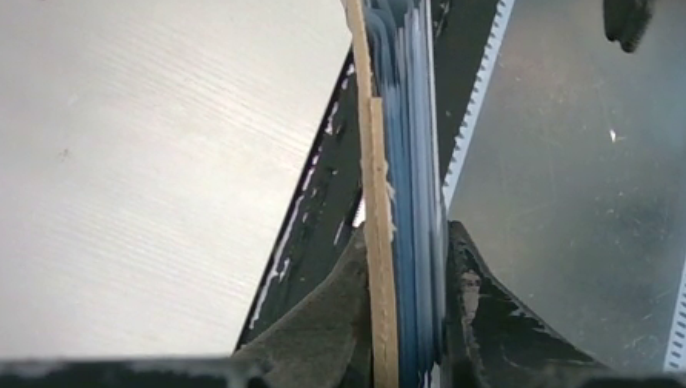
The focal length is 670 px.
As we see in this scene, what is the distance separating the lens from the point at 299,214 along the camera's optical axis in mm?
477

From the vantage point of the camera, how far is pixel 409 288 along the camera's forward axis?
0.299 ft

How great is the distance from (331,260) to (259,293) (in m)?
0.057

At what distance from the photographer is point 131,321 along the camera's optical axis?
0.423 metres

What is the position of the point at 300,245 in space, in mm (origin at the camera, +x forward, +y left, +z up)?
(477, 28, -35)

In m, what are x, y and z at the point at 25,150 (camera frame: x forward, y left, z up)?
(0.394, 0.176, 0.025)

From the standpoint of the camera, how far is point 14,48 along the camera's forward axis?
1.280ft

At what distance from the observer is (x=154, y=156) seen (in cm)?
42.8

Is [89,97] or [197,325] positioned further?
[197,325]

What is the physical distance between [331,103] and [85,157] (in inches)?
6.67

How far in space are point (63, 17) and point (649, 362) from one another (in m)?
0.618

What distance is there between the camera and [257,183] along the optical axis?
462mm

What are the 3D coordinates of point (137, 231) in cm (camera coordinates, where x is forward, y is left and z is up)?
(42.4, 12.3, -2.2)

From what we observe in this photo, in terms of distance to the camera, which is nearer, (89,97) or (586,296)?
(89,97)

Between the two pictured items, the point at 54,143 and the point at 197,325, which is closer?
the point at 54,143

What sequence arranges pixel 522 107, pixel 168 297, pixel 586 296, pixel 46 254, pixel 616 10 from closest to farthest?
pixel 616 10 → pixel 46 254 → pixel 168 297 → pixel 522 107 → pixel 586 296

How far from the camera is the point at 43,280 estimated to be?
0.399 metres

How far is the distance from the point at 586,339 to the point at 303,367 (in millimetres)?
608

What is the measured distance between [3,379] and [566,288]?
2.039 feet

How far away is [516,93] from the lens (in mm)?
581

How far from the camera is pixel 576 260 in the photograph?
24.29 inches

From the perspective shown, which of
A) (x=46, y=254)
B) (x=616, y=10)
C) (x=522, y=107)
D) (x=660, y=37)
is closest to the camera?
(x=616, y=10)

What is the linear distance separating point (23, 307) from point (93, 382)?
397 mm
